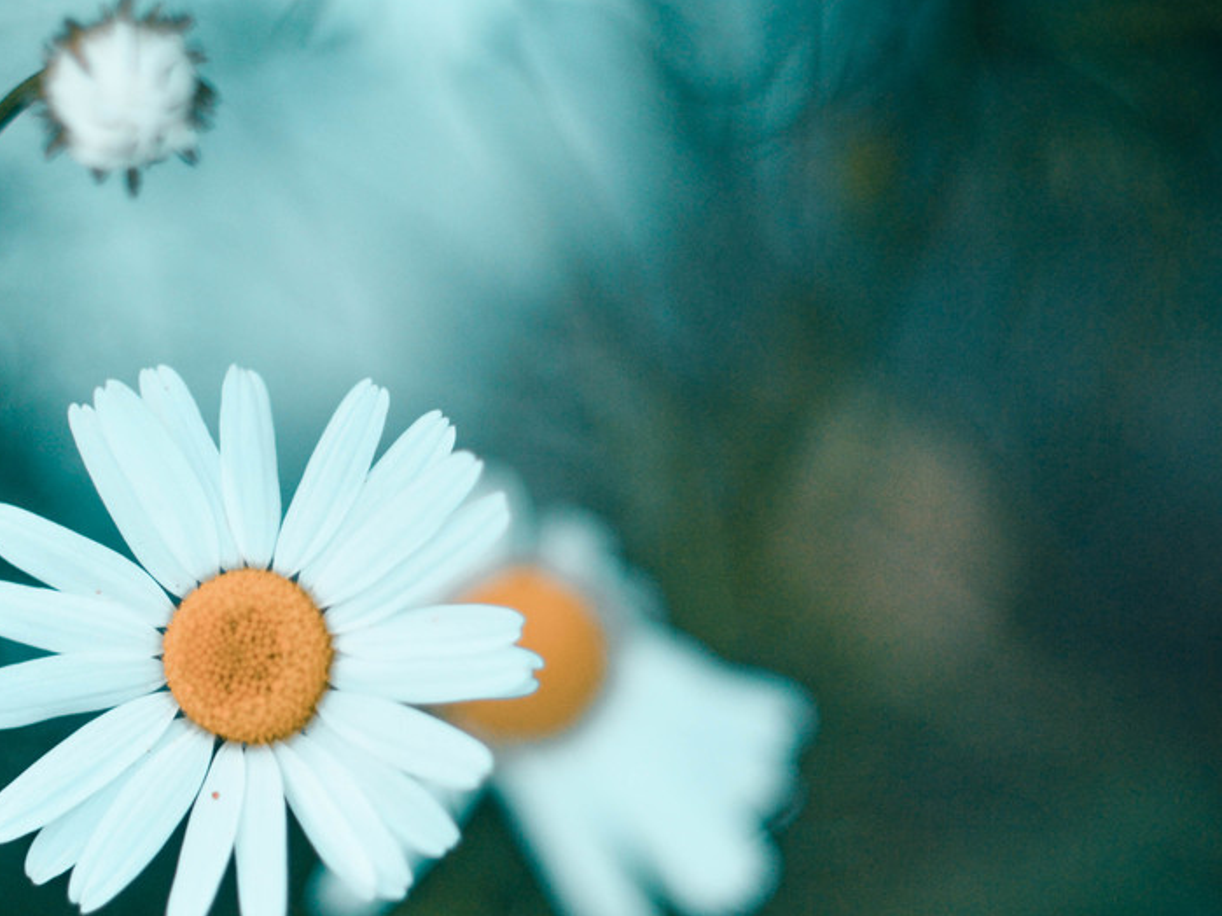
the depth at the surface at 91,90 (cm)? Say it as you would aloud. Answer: Seven centimetres.
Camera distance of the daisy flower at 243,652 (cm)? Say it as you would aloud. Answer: Seven centimetres.
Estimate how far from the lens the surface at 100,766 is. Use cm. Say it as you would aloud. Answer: Seven centimetres.
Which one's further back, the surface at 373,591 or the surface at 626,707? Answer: The surface at 626,707.
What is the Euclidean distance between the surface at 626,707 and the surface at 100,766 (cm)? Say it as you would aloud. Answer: Four centimetres.
